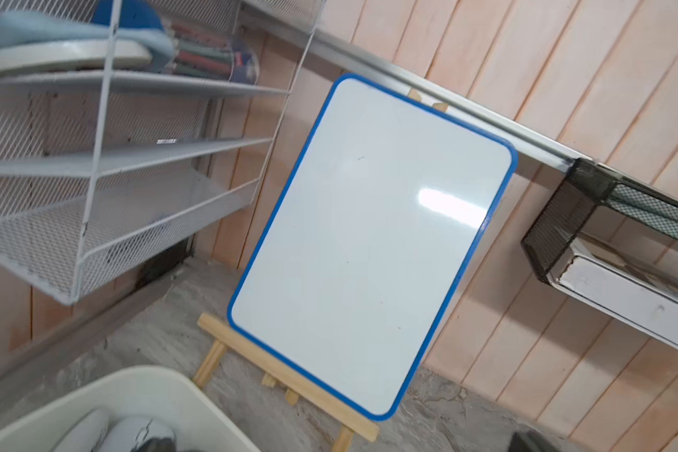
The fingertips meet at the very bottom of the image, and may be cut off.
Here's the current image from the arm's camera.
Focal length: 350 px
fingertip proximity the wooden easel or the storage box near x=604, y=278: the wooden easel
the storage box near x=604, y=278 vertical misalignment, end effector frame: down: 4.0 inches
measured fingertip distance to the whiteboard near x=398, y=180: 11.6 inches
